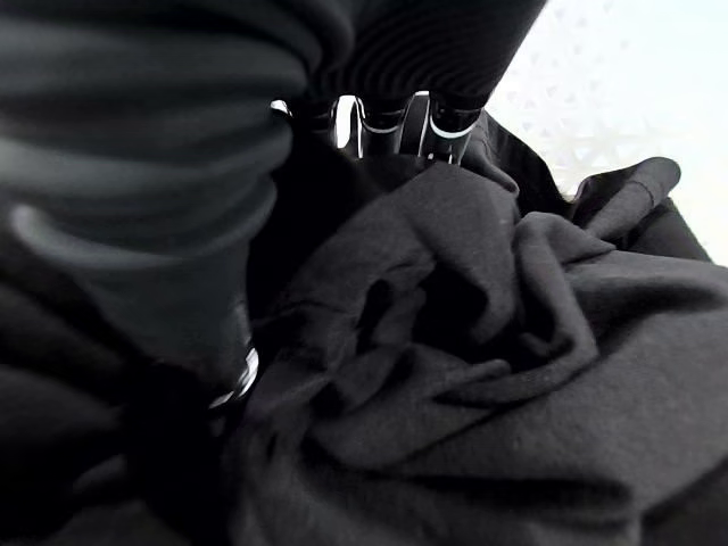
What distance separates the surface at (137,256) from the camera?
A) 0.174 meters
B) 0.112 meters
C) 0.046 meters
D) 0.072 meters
D
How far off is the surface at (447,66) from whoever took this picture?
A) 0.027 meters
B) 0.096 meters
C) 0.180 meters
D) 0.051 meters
B
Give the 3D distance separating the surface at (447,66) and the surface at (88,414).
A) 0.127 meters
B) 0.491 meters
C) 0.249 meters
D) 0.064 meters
A
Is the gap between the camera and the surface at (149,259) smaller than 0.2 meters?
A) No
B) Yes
B
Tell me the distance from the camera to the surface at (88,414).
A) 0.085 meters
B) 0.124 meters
A
